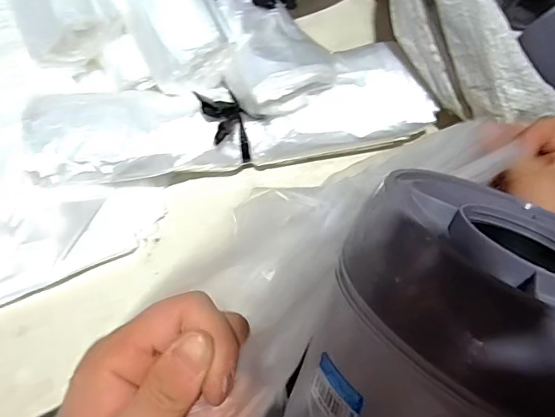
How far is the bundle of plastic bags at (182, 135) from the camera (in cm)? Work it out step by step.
Edges: (26, 151), (427, 90)
Real span ≈ 39.6 cm
Span in pixels = √((427 - 26)² + (151 - 90)²) = 406 px
Focal length ≈ 470 px
Distance = focal length × real span / span in pixels = 470 × 39.6 / 406 = 45.8 cm
